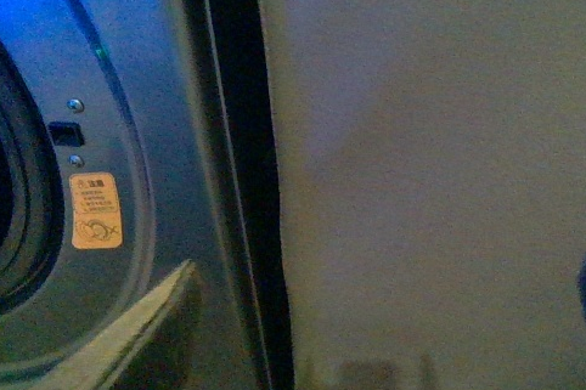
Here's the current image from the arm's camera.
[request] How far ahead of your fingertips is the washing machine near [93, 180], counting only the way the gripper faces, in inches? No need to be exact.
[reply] 7
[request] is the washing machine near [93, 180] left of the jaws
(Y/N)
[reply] Y
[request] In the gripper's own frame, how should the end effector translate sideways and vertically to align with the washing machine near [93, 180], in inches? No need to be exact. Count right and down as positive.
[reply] [-7, 4]
